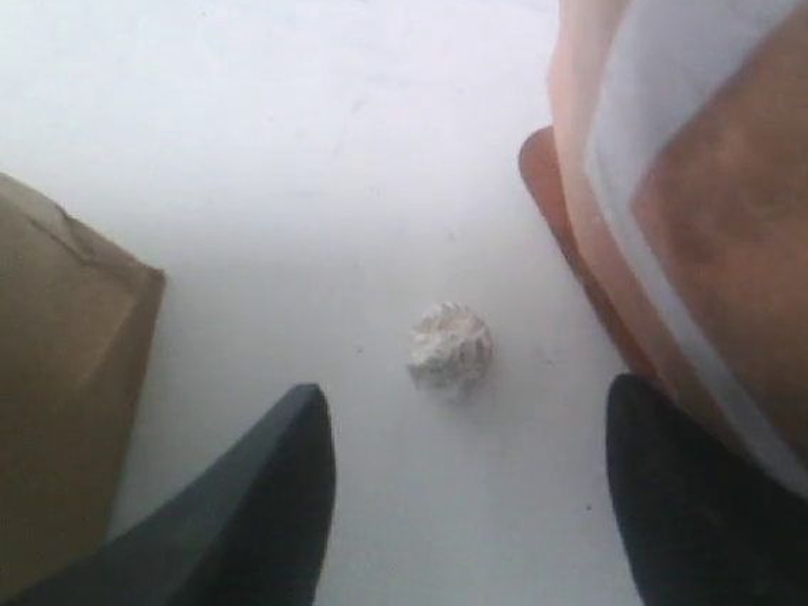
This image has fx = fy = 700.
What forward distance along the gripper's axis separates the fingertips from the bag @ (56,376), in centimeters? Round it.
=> 2 cm
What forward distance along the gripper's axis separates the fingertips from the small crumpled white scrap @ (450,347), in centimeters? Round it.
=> 3 cm
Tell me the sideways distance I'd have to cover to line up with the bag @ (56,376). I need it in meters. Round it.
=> left by 0.08 m
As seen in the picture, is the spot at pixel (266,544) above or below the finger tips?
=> below
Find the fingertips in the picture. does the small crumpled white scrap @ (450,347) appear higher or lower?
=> higher
